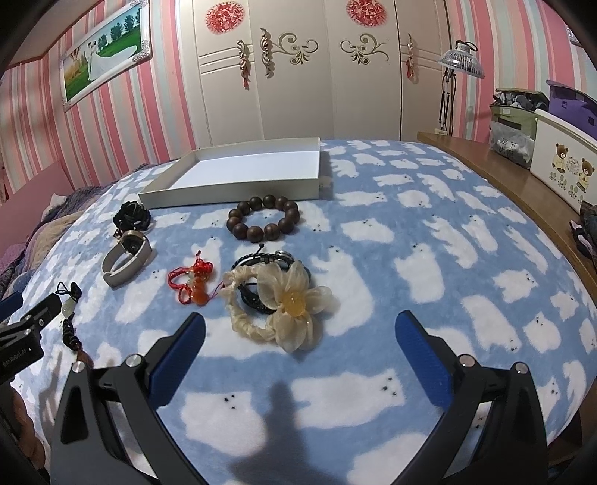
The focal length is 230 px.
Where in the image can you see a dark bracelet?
(261, 259)

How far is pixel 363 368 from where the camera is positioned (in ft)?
0.466

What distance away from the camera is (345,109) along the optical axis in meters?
1.098

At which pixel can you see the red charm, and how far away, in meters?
[194,282], 0.209 meters

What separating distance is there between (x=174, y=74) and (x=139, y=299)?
2.011 m

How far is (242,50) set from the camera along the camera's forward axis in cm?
85.5

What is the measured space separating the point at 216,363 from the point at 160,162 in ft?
7.266

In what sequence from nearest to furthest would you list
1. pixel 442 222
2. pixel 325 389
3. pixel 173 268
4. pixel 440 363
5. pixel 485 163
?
pixel 440 363
pixel 325 389
pixel 173 268
pixel 442 222
pixel 485 163

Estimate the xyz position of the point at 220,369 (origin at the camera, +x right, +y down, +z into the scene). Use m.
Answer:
(-0.058, 0.092, 0.145)

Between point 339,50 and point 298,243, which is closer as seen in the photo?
point 298,243

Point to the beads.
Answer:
(263,218)

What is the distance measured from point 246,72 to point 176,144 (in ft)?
3.615

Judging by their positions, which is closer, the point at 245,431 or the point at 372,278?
the point at 245,431

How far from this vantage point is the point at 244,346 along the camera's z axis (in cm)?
16.1

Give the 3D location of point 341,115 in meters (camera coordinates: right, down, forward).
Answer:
(0.240, -0.724, 1.120)

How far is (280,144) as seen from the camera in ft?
1.643

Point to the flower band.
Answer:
[287,302]

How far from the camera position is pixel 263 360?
0.498ft

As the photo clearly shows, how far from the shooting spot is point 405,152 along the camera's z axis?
1.566 ft

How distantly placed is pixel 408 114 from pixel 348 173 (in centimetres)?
108.7

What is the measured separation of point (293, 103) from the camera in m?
1.074
